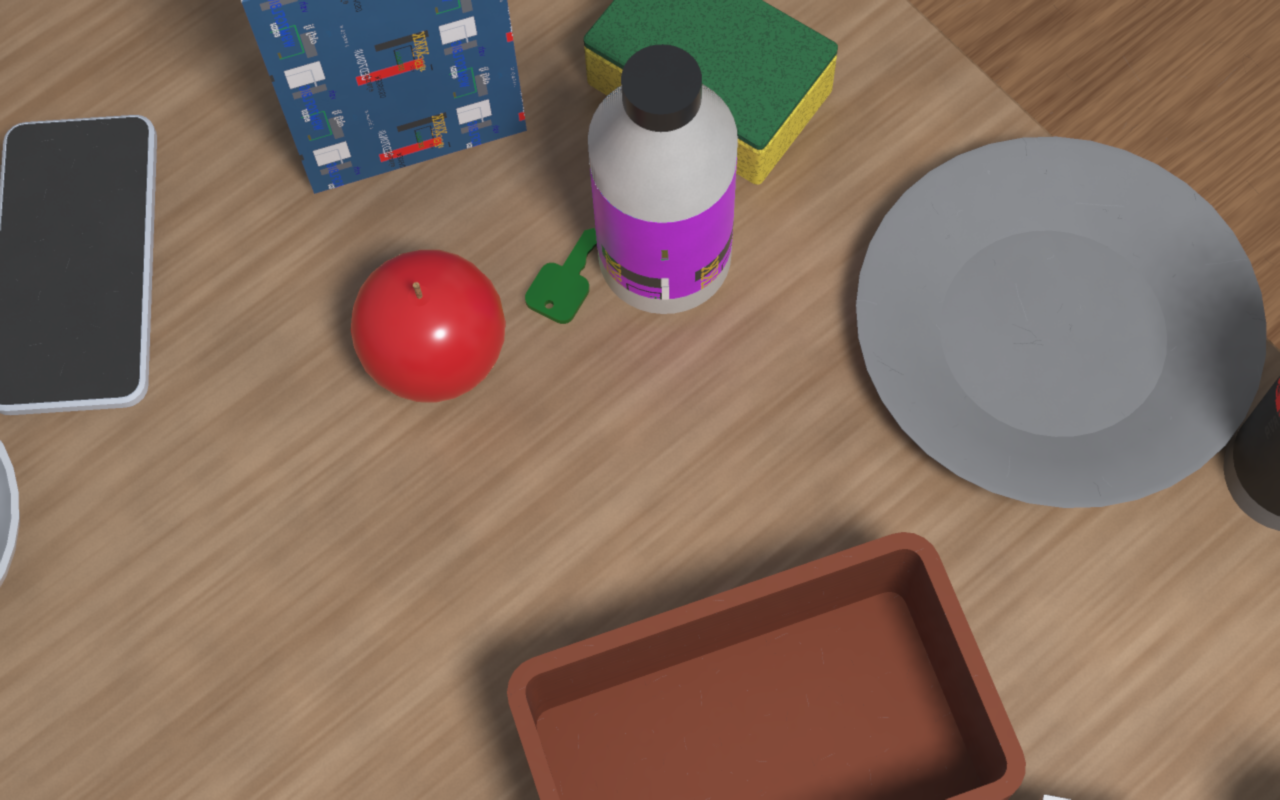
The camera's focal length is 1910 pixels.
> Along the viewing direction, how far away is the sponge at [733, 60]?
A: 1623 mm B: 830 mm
B: 830 mm
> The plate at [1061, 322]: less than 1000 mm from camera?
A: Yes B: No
A: Yes
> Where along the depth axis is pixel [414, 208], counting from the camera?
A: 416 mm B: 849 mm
B: 849 mm
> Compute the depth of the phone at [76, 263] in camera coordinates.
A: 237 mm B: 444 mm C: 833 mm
C: 833 mm
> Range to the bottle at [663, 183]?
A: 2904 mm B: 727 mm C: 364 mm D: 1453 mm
B: 727 mm
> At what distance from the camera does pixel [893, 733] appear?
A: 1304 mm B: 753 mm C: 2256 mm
B: 753 mm
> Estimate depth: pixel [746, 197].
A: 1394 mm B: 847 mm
B: 847 mm
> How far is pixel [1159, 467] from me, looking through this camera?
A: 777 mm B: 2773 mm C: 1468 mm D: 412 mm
A: 777 mm
